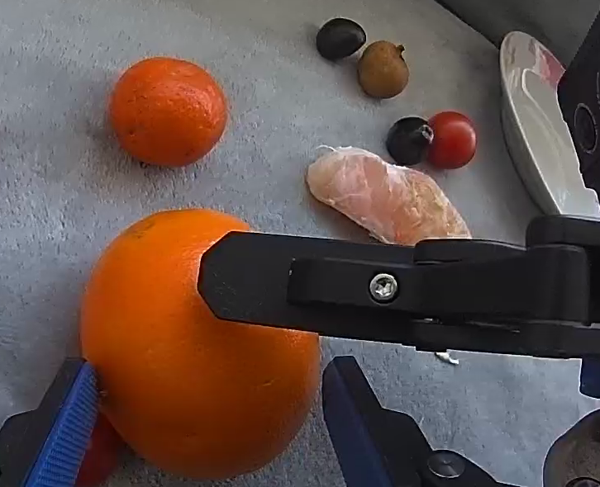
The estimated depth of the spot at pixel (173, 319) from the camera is 108 mm.
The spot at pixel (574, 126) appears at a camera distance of 156 mm.
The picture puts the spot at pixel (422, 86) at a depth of 290 mm.
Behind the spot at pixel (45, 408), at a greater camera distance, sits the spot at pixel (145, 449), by 30 mm.
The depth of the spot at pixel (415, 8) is 318 mm.
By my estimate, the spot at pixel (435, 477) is 76 mm from the camera.
